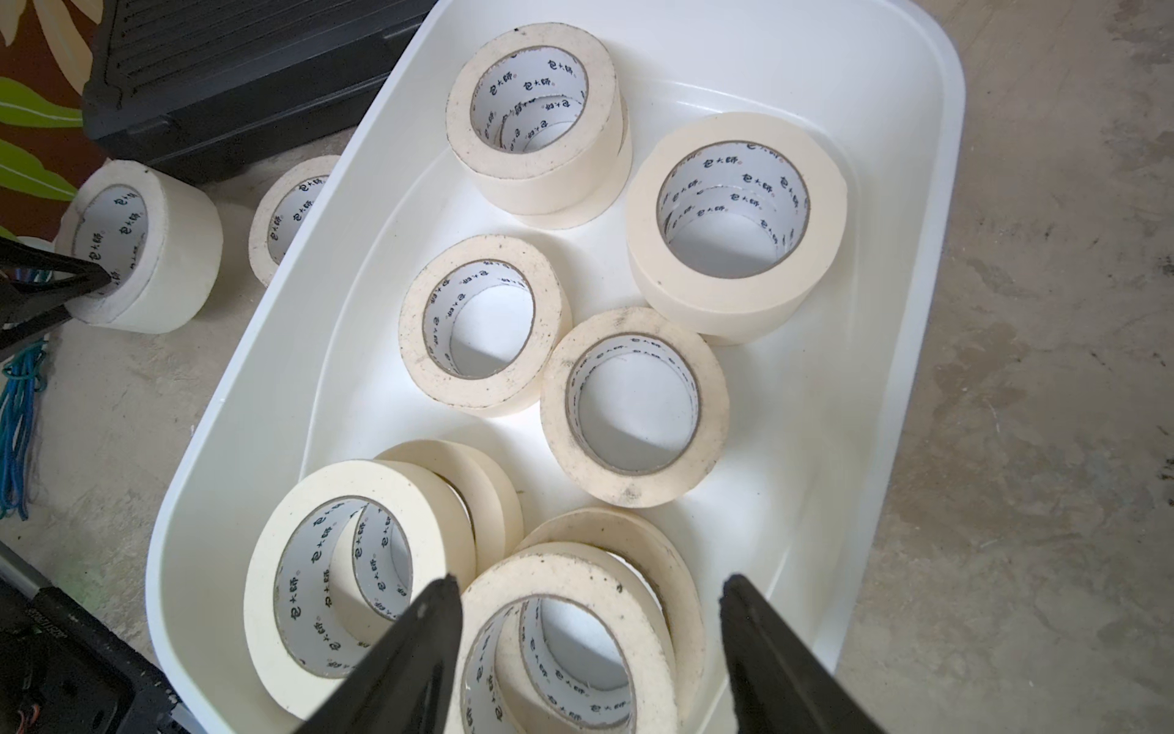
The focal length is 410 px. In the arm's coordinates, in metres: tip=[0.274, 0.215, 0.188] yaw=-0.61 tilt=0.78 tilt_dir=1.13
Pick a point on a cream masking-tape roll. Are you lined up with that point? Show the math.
Cream masking-tape roll: at (287, 202)
Spot straight below the gripper: (628, 545)
Offset right in the picture ≈ -0.275 m
Offset up in the picture ≈ 0.241 m
Picture right, in the arm's axes = (cos(yaw), sin(yaw)) = (cos(-0.61), sin(-0.61)) = (0.820, -0.573)
Picture up, in the arm's axes = (-sin(yaw), cos(yaw)) = (0.573, 0.820)
Move = offset right × picture right + offset up × picture up = -0.275 × (0.820, -0.573) + 0.241 × (0.573, 0.820) = (-0.087, 0.355) m
New position = tip + move = (0.274, 0.215) + (-0.087, 0.355) = (0.187, 0.570) m
Length of the move = √((-0.087)² + 0.355²) = 0.366 m
Lined up (within 0.02 m)? 0.366 ≥ 0.02, so no
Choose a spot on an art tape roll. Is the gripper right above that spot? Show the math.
Art tape roll: at (740, 164)
Spot straight below the gripper: (628, 545)
Offset right in the picture ≈ 0.074 m
Offset up in the picture ≈ 0.203 m
Picture right, in the arm's axes = (cos(yaw), sin(yaw)) = (cos(-0.61), sin(-0.61)) = (0.820, -0.573)
Picture up, in the arm's axes = (-sin(yaw), cos(yaw)) = (0.573, 0.820)
Move = offset right × picture right + offset up × picture up = 0.074 × (0.820, -0.573) + 0.203 × (0.573, 0.820) = (0.177, 0.124) m
New position = tip + move = (0.274, 0.215) + (0.177, 0.124) = (0.451, 0.339) m
Length of the move = √(0.177² + 0.124²) = 0.216 m
Lined up (within 0.02 m)? 0.216 ≥ 0.02, so no
